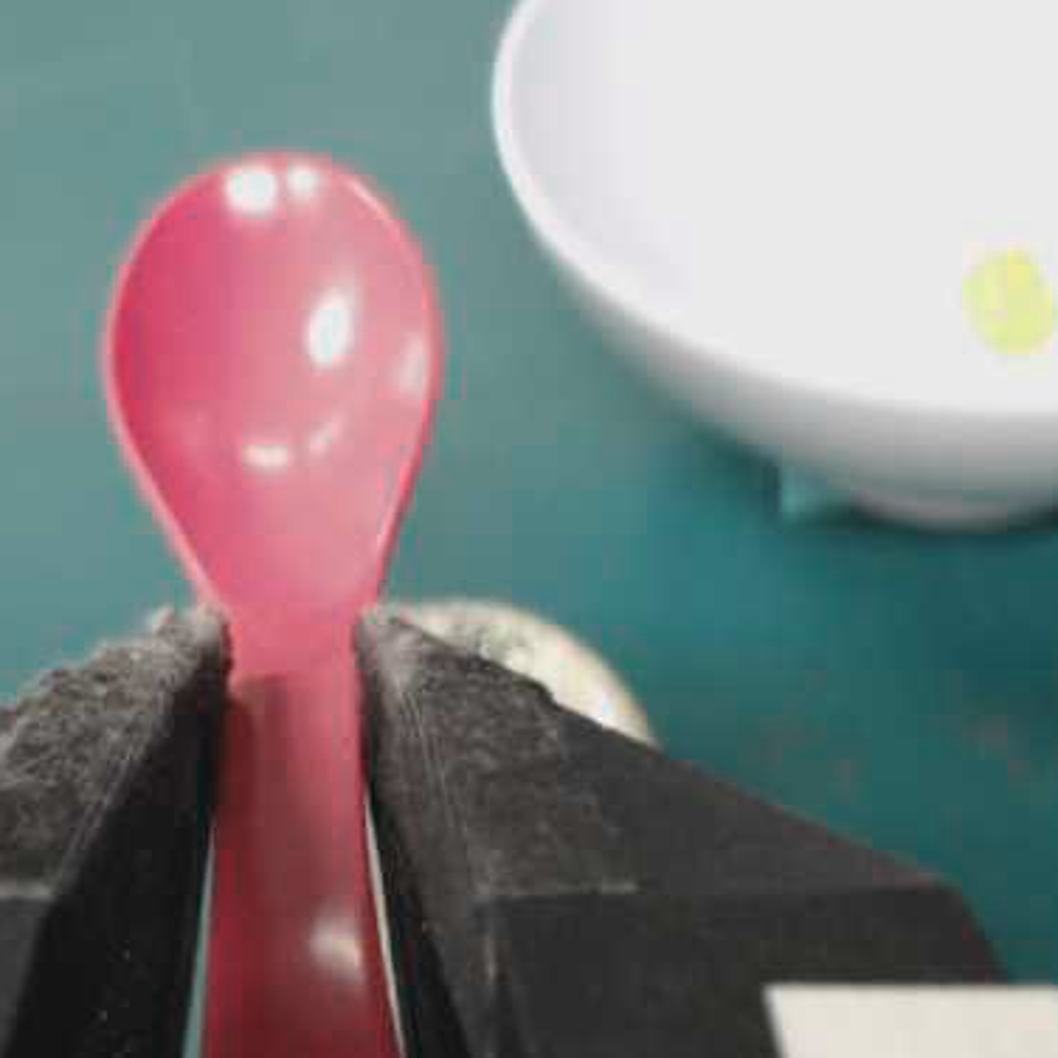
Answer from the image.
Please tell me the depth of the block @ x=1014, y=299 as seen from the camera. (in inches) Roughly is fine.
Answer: around 13 inches
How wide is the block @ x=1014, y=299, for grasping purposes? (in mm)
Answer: around 15 millimeters
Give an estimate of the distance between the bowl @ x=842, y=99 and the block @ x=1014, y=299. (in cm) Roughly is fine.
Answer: around 5 centimeters
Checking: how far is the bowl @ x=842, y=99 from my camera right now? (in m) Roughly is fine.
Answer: around 0.35 meters
